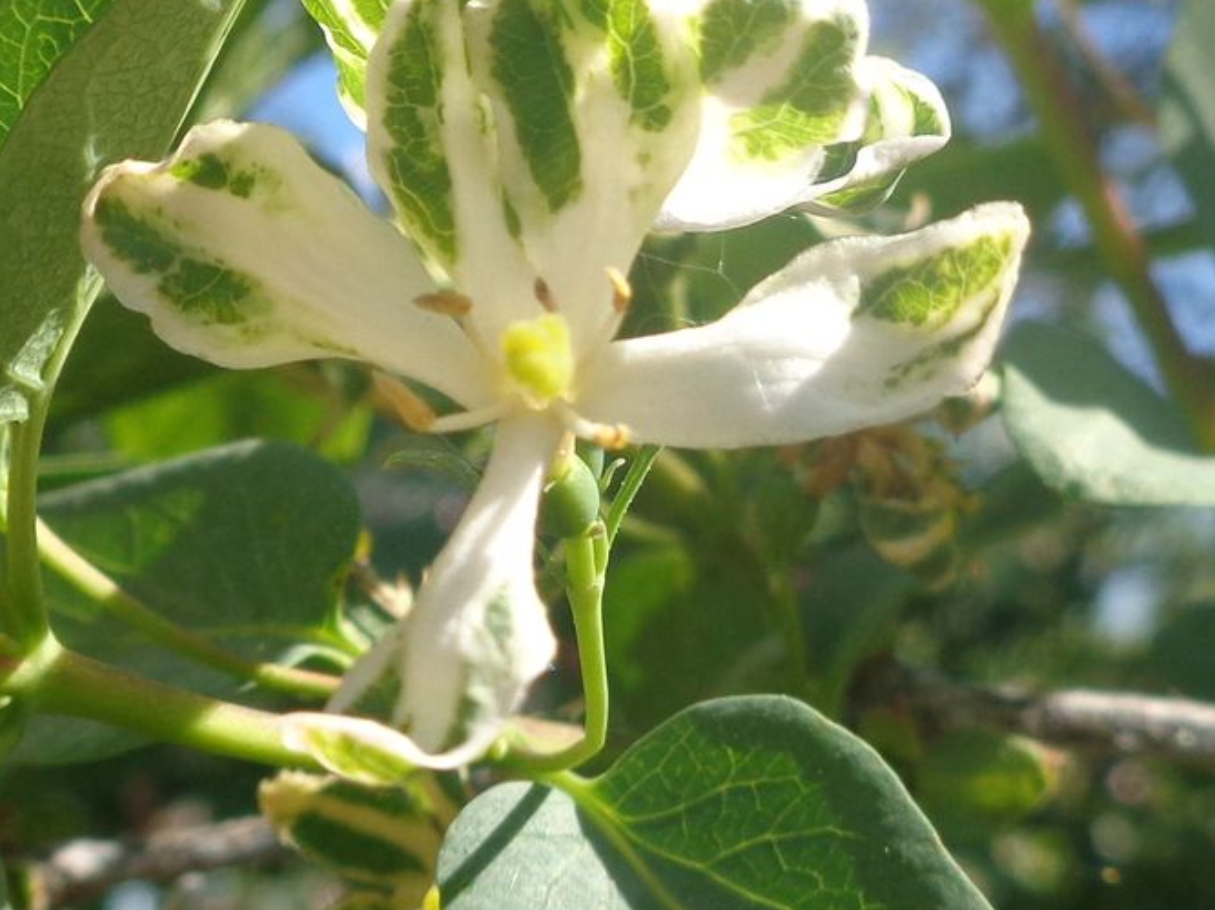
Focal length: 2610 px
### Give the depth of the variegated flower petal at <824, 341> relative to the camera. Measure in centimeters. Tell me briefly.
The distance between the lens and the variegated flower petal at <824, 341> is 6.4 cm.

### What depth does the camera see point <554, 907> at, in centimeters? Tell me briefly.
From the viewpoint of this photo, point <554, 907> is 6.8 cm away.

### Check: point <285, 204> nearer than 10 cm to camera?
Yes.

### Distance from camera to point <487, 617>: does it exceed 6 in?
No.

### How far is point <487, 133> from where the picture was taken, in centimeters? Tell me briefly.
Looking through the camera, point <487, 133> is about 6.5 cm away.

